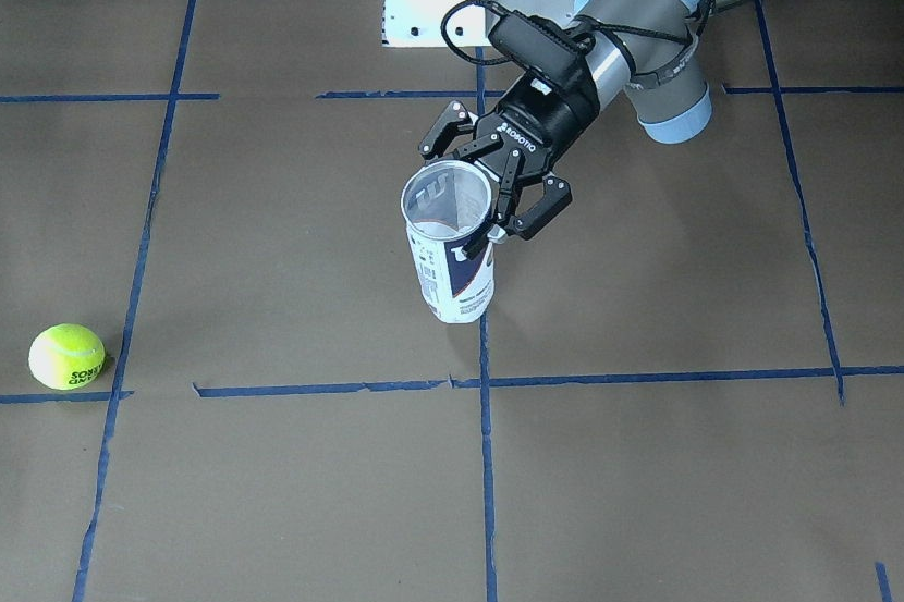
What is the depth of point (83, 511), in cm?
76.0
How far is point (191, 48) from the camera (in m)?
1.005
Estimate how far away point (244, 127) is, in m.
0.960
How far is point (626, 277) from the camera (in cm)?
89.5
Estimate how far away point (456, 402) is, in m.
0.822
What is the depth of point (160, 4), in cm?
102.9
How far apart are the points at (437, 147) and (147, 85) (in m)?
0.528
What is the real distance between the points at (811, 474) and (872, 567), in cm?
10.6
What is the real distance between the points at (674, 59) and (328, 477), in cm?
54.3
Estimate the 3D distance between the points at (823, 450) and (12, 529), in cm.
84.3
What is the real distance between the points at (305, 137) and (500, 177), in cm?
41.1
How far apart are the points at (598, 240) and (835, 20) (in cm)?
50.4
